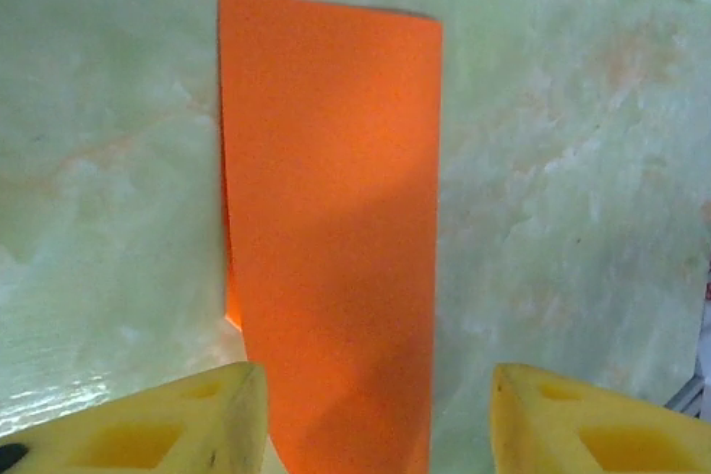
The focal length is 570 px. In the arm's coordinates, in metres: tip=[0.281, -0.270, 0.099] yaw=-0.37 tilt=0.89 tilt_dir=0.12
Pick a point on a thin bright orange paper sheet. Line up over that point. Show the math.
Thin bright orange paper sheet: pixel (331, 88)
Spot straight below the gripper: (146, 255)
Offset right in the image ~ 0.064 m
Offset up in the image ~ 0.045 m
Image right, in the arm's axes = (cos(yaw), sin(yaw)) = (cos(-0.37), sin(-0.37)) = (0.932, -0.362)
Image up, in the arm's axes = (-sin(yaw), cos(yaw)) = (0.362, 0.932)
Move = offset right * image right + offset up * image up = 0.064 * (0.932, -0.362) + 0.045 * (0.362, 0.932) = (0.076, 0.019) m
Goal = tip + move = (0.281, -0.270) + (0.076, 0.019) = (0.357, -0.251) m
Distance to move = sqrt(0.076**2 + 0.019**2) = 0.078 m
Lined up already (within 0.02 m)? 0.078 >= 0.02, so no
